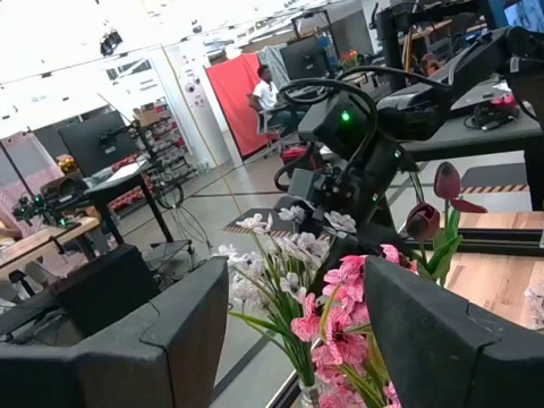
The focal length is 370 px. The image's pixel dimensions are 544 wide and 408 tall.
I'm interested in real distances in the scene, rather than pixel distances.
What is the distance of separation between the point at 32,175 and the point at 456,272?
3.705 m

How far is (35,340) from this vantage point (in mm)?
2658

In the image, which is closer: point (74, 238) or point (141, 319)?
point (141, 319)

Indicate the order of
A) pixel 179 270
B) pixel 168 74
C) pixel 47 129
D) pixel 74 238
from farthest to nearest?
pixel 168 74 → pixel 47 129 → pixel 179 270 → pixel 74 238

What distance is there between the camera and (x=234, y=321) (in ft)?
7.852

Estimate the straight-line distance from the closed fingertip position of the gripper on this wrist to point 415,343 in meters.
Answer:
0.041

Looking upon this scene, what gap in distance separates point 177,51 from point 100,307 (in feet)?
13.708

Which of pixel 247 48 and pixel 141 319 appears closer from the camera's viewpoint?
pixel 141 319

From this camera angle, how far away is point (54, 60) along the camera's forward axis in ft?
14.511

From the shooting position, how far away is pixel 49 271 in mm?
2868

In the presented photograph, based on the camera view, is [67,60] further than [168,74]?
No

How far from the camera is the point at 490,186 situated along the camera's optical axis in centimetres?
268.9

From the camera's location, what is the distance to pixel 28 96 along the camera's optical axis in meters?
4.214

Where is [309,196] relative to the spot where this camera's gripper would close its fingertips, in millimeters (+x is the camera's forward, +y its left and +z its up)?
(279, -32, 28)

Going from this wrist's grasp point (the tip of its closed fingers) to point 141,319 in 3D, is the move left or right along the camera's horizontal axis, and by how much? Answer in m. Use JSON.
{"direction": "left", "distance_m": 0.032}

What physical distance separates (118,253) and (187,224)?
5.313ft

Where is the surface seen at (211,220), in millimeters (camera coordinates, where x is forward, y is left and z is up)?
(4221, 702, -190)

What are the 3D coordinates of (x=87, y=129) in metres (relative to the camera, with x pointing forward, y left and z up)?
(2.990, 1.524, 0.613)

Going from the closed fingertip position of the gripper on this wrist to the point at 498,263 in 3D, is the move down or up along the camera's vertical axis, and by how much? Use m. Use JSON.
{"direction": "down", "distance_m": 0.099}

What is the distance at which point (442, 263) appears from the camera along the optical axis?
16.56 inches

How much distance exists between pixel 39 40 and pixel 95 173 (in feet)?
7.921

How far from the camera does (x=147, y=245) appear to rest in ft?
13.010

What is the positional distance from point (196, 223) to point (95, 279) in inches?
71.80

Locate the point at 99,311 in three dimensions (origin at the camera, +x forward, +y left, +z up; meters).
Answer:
(2.479, 1.191, -0.737)

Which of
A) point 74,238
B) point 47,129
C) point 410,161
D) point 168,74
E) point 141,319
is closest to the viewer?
point 141,319

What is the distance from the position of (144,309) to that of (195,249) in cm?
359.8

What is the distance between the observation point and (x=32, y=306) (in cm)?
240.3
